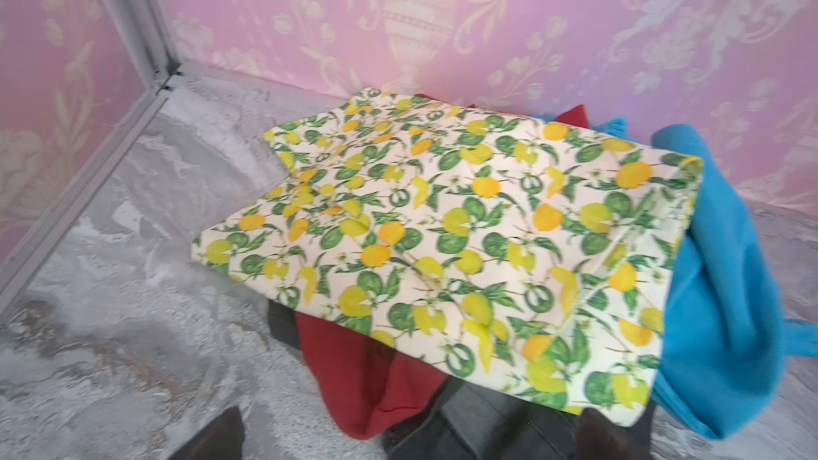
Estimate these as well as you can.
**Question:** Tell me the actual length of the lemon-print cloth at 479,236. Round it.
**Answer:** 35 centimeters

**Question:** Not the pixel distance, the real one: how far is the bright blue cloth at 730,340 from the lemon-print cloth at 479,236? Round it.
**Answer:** 18 centimeters

